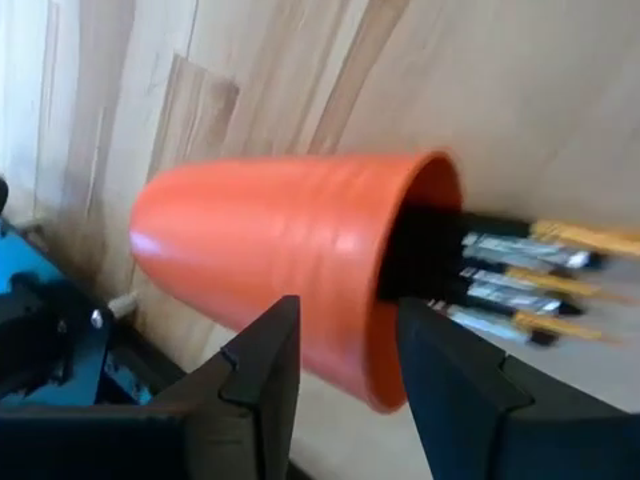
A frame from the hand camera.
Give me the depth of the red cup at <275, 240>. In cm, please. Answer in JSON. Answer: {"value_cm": 12.7}
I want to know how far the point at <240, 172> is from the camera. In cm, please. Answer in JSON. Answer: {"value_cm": 15.5}
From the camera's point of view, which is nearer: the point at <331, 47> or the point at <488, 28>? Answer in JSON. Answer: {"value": "point at <488, 28>"}
